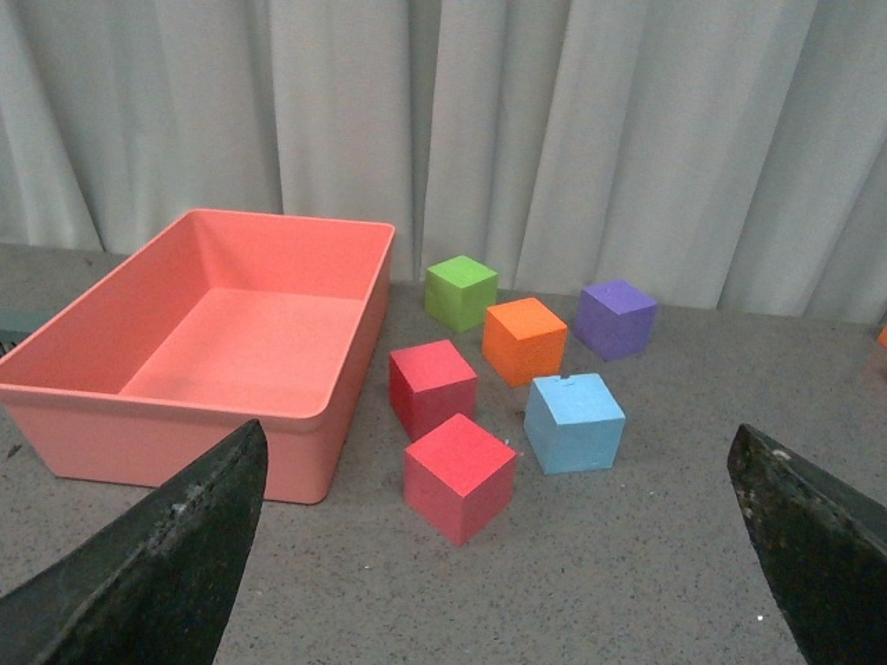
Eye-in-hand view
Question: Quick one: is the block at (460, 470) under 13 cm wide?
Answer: yep

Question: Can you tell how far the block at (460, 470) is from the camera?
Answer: 39.0 cm or so.

